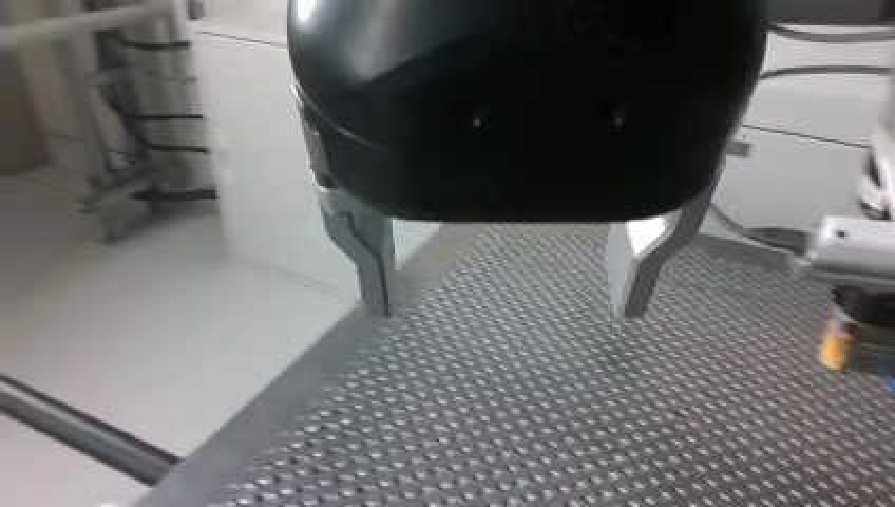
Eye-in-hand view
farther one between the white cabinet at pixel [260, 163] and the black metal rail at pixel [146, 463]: the white cabinet
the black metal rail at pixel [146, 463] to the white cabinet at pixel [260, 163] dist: 137.5 centimeters
